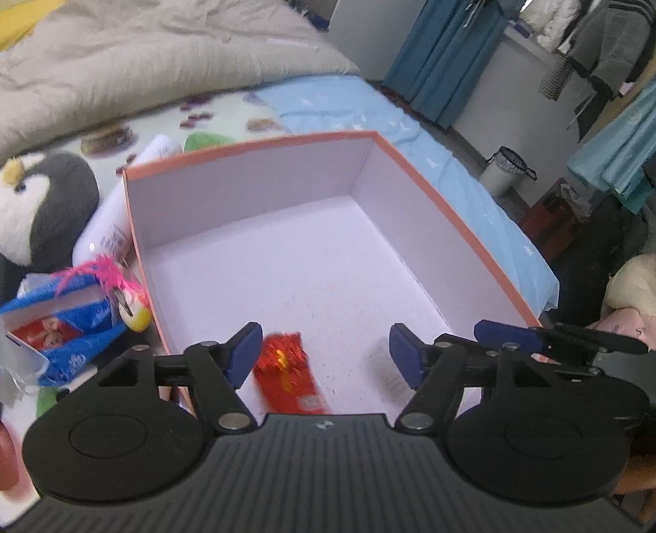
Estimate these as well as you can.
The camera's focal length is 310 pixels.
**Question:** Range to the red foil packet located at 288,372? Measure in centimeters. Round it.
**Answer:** 27

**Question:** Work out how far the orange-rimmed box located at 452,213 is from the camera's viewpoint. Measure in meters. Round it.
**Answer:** 0.32

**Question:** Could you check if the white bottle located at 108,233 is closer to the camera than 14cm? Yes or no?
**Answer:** No

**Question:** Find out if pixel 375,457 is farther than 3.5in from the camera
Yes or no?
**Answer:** No

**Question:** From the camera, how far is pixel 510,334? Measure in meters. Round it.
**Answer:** 0.20

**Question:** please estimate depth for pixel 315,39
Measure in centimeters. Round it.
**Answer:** 81

